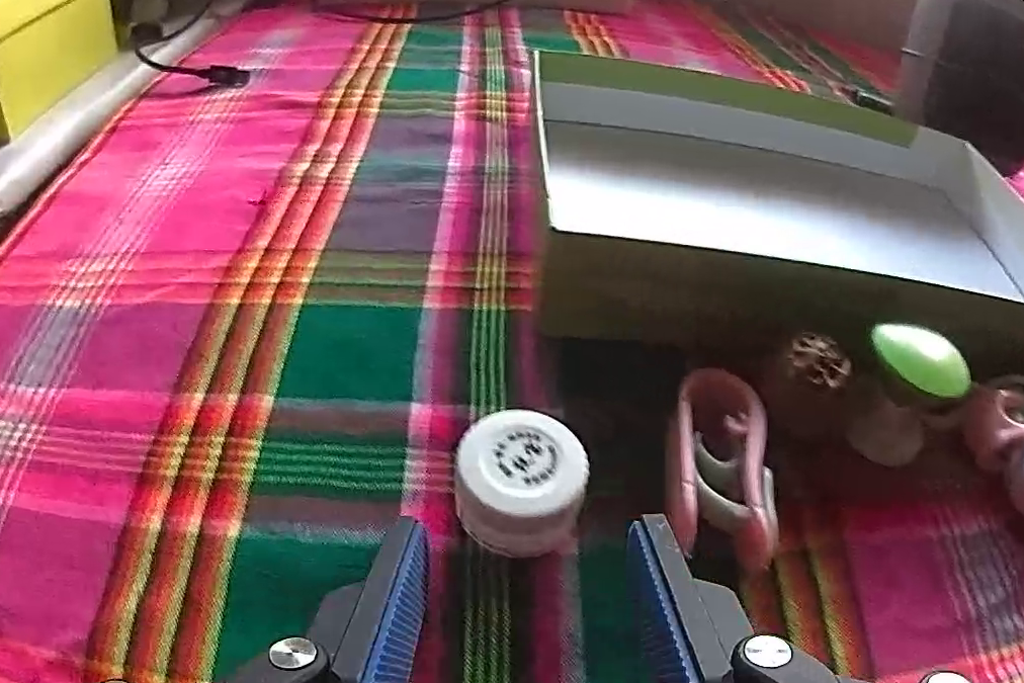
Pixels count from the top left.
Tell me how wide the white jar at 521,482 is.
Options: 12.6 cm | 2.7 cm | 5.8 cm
2.7 cm
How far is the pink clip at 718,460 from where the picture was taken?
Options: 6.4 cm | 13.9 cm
13.9 cm
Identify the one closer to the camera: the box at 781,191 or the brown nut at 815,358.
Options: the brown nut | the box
the brown nut
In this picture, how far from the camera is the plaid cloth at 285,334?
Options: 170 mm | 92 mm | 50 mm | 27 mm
170 mm
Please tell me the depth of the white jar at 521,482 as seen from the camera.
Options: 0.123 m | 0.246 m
0.123 m
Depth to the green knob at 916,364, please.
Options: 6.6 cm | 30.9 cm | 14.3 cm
14.3 cm
